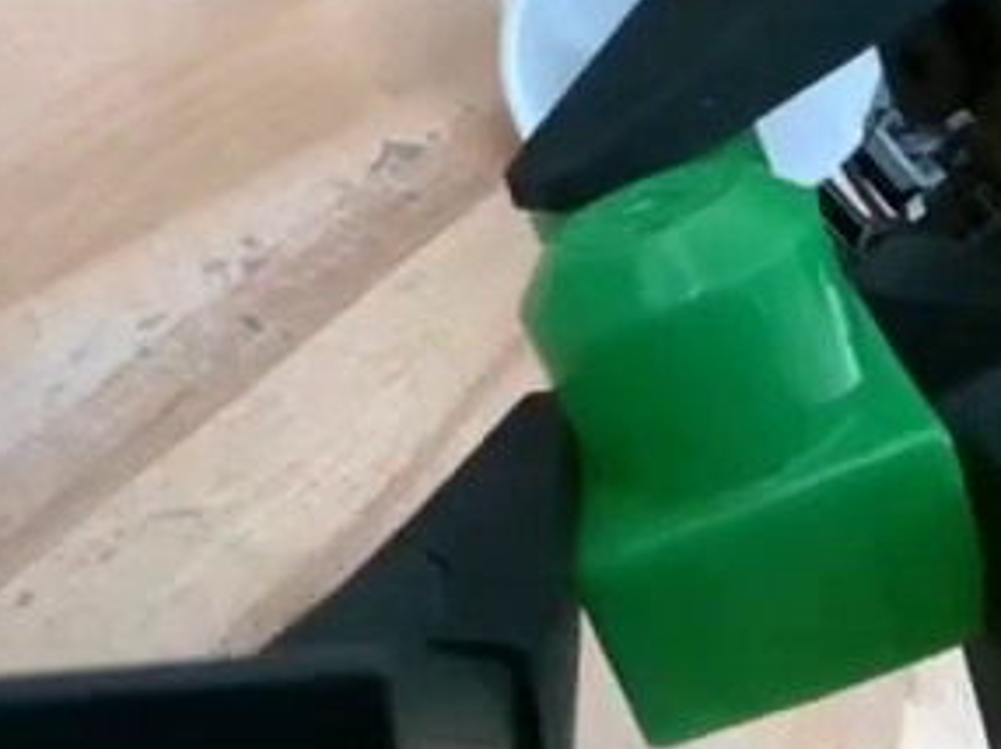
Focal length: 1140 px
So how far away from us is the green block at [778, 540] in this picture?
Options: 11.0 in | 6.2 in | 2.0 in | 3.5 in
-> 3.5 in
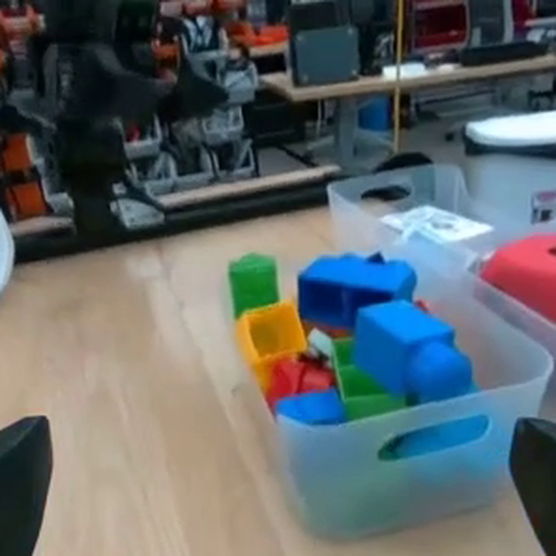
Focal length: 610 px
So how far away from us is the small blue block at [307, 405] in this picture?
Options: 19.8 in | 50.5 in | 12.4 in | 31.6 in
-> 12.4 in
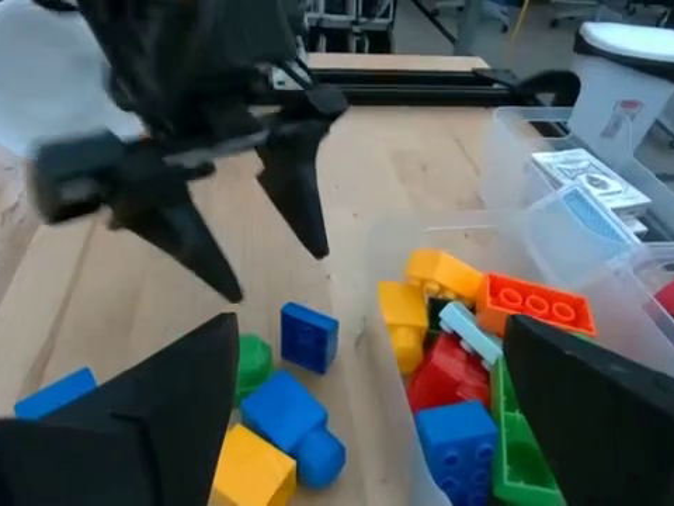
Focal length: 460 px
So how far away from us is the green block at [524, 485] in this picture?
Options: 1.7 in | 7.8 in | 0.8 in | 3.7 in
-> 7.8 in
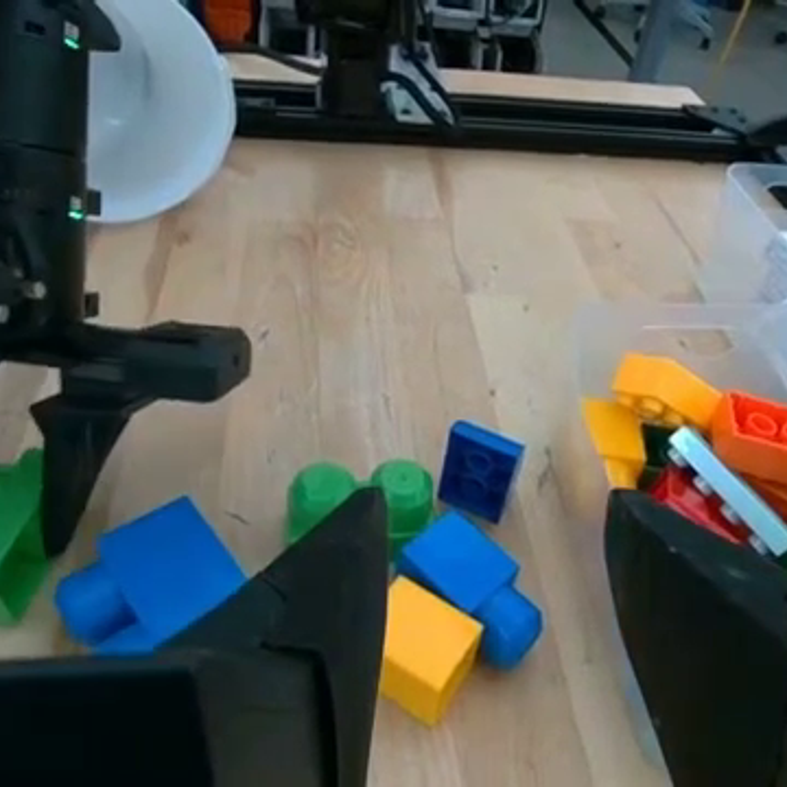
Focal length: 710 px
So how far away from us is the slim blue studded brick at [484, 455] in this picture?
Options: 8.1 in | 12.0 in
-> 12.0 in
